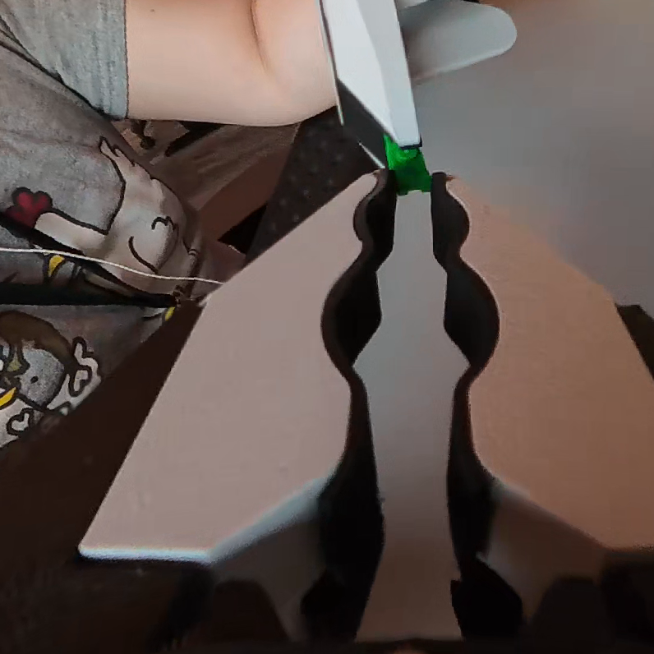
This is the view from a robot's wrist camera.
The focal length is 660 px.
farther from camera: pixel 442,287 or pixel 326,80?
Pixel 326,80
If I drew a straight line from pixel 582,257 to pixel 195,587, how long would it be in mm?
245 millimetres
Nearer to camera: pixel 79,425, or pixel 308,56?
Pixel 79,425
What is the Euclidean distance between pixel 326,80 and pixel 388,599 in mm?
331 millimetres
